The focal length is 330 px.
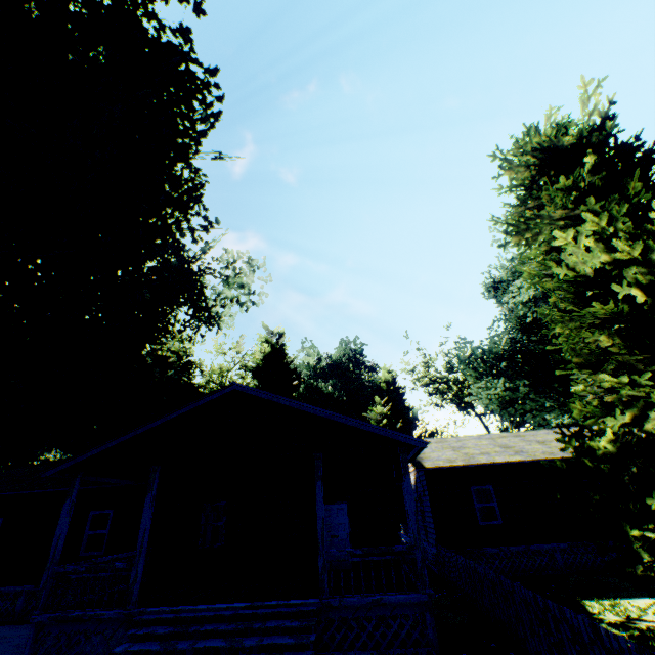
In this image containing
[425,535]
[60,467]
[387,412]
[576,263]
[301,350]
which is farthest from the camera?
[301,350]

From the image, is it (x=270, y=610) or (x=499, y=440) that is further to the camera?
(x=499, y=440)

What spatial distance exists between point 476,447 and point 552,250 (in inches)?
510

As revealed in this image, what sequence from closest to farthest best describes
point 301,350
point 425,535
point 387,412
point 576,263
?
point 576,263 → point 425,535 → point 387,412 → point 301,350

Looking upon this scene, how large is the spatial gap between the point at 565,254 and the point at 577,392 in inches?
139

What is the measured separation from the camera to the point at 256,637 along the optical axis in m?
7.44

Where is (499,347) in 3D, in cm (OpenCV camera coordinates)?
(1594, 184, 3027)

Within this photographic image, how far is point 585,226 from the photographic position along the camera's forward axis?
23.4 ft

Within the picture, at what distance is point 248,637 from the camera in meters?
7.57

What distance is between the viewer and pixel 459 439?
20750 mm

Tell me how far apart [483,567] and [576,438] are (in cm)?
461

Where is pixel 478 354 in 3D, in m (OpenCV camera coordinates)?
(15.48, 2.78, 33.59)

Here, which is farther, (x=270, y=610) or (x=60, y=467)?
(x=60, y=467)

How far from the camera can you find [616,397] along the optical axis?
21.0 feet

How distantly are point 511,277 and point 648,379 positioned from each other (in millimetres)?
28214

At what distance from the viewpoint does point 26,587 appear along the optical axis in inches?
509

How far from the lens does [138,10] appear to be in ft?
43.9

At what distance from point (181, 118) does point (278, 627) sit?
18322mm

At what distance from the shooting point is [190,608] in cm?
814

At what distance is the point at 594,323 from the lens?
797 centimetres

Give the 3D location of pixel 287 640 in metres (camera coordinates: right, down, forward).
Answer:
(-0.88, 6.82, 7.14)

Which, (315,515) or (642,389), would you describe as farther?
(315,515)

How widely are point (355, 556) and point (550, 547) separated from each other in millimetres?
8991
